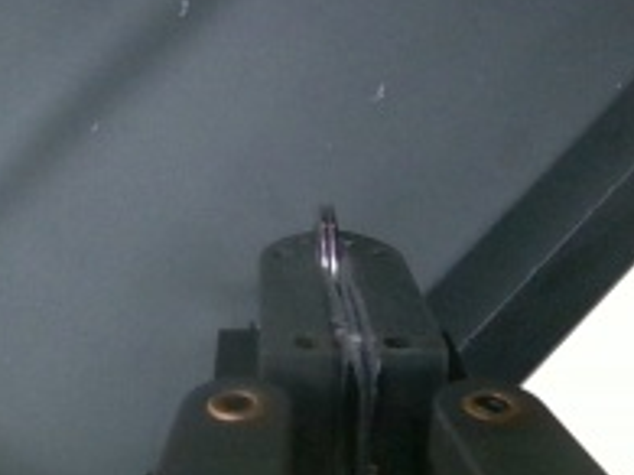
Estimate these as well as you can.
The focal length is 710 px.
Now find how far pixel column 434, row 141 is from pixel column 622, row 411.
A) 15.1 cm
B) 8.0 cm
B
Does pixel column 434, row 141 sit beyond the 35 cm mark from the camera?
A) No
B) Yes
A
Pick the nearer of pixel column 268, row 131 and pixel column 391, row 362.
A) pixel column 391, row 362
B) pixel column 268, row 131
A
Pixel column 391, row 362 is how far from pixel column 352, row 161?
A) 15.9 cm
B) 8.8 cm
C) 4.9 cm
B
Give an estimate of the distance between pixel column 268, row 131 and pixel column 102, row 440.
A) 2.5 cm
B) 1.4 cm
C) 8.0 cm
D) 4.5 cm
C
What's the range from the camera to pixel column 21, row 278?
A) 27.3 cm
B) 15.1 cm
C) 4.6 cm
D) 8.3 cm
B
